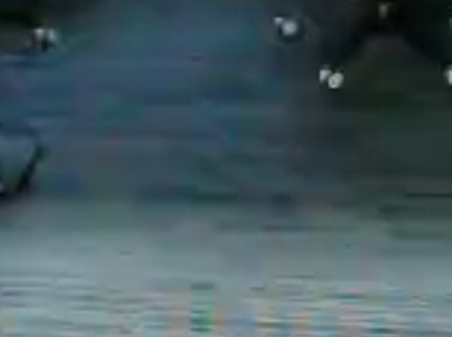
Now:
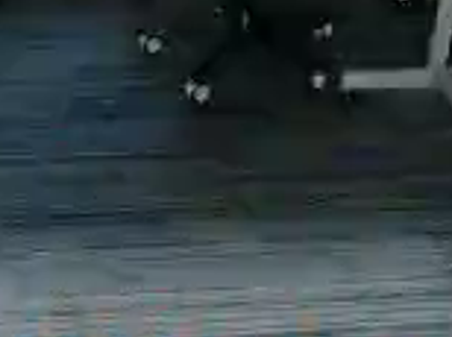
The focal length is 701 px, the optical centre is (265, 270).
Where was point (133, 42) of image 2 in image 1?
[270, 23]
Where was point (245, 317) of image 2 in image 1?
[369, 310]
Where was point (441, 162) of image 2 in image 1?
out of view
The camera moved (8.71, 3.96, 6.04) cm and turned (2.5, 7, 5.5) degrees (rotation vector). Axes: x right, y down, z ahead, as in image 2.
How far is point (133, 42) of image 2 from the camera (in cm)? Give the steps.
Match in image 1: (270, 23)
Lens distortion: small
Corrected for the turn = (270, 23) rotated by (-2.5, -7, -5.5) degrees = (162, 60)
Disparity in x = 162 - 133 = 29 px
Pixels from centre = 162 - 265 = -103 px
Depth = (focal length × move right - pixels from centre × move ahead) / disparity = (701 × 8.71 - (-103) × 6.04) / 29 = (6105.71 - (-622.12)) / 29 = 6727.83 / 29 = 232.0 cm
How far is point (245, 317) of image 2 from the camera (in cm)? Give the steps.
Match in image 1: (369, 310)
Lens distortion: small
Corrected for the turn = (369, 310) rotated by (-2.5, -7, -5.5) degrees = (288, 334)
Disparity in x = 288 - 245 = 43 px
Pixels from centre = 288 - 265 = 23 px
Depth = (focal length × move right - pixels from centre × move ahead) / disparity = (701 × 8.71 - 23 × 6.04) / 43 = (6105.71 - 138.92) / 43 = 5966.79 / 43 = 138.8 cm
